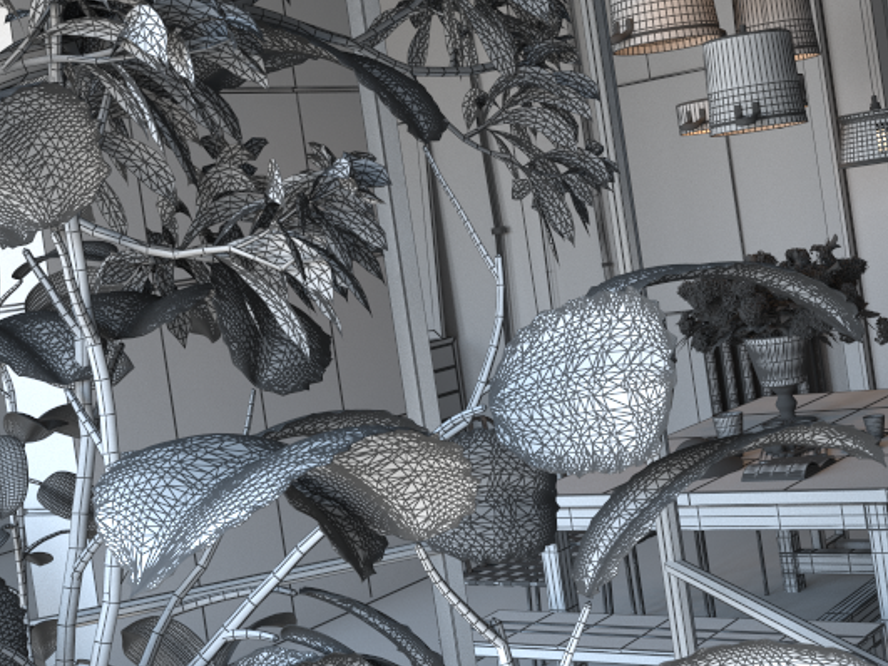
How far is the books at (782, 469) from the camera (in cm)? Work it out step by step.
Edges: (741, 474), (834, 459)
Real size ≈ 28.0 cm
Apparent size = √((834 − 741)² + (474 − 459)²) = 94 px
Focal length ≈ 1480 px
Distance = focal length × real size / apparent size = 1480 × 28.0 / 94 = 440.9 cm
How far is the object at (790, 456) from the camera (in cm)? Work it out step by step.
Edges: (760, 453), (832, 459)
Real size ≈ 23.0 cm
Apparent size = √((832 − 760)² + (459 − 453)²) = 72 px
Distance = focal length × real size / apparent size = 1480 × 23.0 / 72 = 472.8 cm
